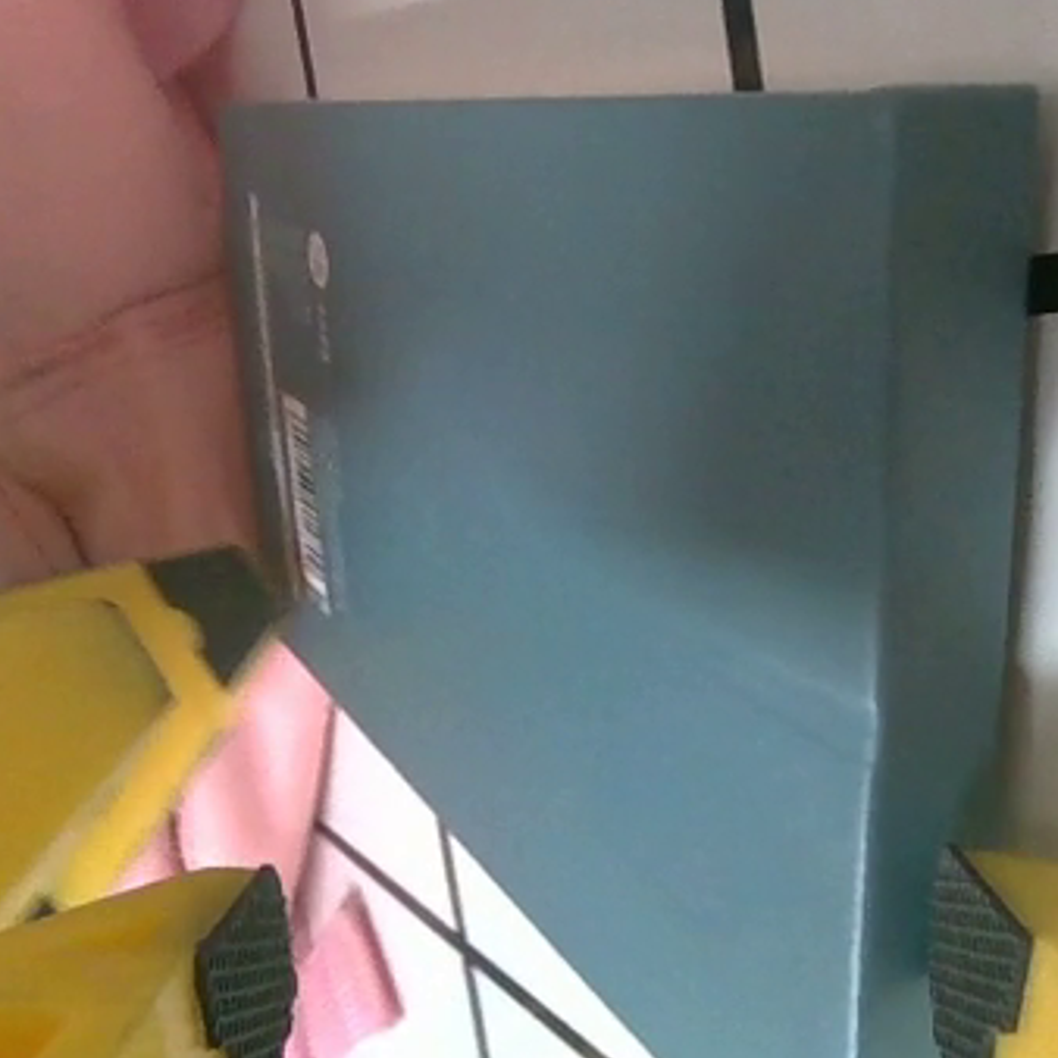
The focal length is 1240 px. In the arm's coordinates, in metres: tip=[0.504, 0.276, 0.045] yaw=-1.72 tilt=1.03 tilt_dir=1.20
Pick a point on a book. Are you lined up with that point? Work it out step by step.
Book: pixel (615, 489)
Where the gripper would land if it went straight down: (757, 866)
Offset right in the image ≈ -0.019 m
Offset up in the image ≈ 0.027 m
Image right, in the arm's axes = (cos(yaw), sin(yaw)) = (cos(-1.72), sin(-1.72)) = (-0.149, -0.989)
Image up, in the arm's axes = (-sin(yaw), cos(yaw)) = (0.989, -0.149)
Move = offset right × image right + offset up × image up = -0.019 × (-0.149, -0.989) + 0.027 × (0.989, -0.149) = (0.030, 0.015) m
Goal = tip + move = (0.504, 0.276) + (0.030, 0.015) = (0.534, 0.291) m
Distance to move = √(0.030² + 0.015²) = 0.034 m
Lined up (within 0.02 m)? 0.034 ≥ 0.02, so no
